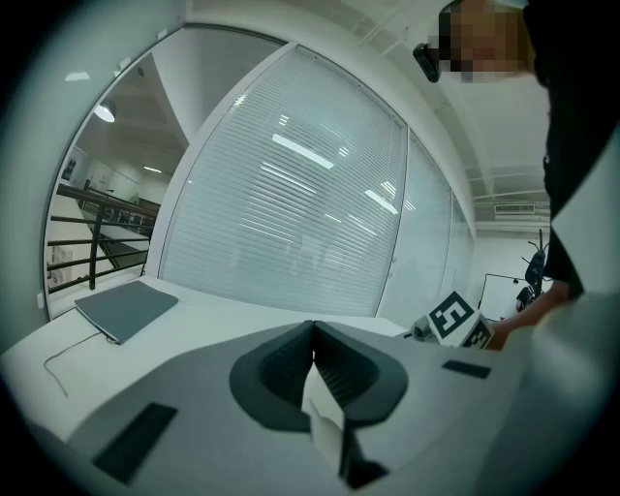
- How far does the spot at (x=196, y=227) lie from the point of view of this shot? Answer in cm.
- About 43.1 centimeters
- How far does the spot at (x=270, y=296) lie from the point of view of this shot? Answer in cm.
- About 55.2 centimeters
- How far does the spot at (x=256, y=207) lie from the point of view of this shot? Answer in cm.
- About 51.4 centimeters
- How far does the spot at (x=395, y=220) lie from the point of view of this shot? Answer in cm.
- About 82.8 centimeters
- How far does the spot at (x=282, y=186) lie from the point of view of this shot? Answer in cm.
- About 54.9 centimeters
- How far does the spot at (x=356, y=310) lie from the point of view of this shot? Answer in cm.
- About 73.8 centimeters
